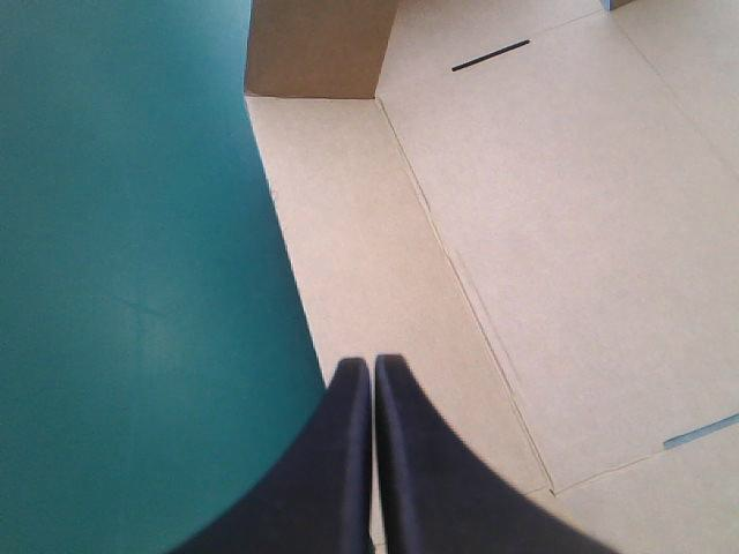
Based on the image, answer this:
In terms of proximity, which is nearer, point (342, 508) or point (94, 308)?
point (342, 508)

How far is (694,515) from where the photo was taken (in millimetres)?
279

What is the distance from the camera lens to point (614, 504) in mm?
286

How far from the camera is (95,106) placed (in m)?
0.48

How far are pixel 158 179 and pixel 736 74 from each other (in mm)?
413

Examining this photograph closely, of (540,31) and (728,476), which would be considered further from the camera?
(540,31)

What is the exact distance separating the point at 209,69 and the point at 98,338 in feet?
0.77

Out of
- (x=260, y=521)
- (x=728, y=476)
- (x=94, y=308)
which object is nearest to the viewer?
(x=260, y=521)

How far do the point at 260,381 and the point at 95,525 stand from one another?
0.398ft

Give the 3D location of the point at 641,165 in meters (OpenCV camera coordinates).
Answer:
(0.177, -0.053, 0.368)

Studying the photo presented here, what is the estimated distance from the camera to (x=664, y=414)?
30.1 cm

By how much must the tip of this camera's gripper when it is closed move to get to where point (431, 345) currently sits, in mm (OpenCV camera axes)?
(38, 26, 216)

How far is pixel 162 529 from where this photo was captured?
1.076 feet

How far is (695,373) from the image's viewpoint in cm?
30.8

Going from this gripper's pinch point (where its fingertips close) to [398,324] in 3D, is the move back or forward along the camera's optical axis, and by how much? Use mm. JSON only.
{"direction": "forward", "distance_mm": 222}

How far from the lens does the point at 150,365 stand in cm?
37.0

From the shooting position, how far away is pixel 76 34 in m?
0.53

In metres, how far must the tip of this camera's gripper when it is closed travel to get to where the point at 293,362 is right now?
0.24

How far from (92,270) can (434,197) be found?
0.24 metres

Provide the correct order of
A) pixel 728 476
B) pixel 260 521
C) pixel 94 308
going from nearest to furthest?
pixel 260 521, pixel 728 476, pixel 94 308

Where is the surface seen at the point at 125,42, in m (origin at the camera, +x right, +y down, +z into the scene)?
(-0.212, -0.183, 0.510)

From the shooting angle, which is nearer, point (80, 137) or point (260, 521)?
point (260, 521)

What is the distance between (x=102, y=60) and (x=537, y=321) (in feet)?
1.39

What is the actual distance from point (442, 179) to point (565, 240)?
0.09 m

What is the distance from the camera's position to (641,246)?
0.34 meters

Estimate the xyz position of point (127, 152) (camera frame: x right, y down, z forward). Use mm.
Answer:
(-185, -75, 450)

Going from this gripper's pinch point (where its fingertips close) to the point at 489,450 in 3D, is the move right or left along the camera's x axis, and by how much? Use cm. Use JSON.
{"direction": "right", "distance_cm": 6.5}
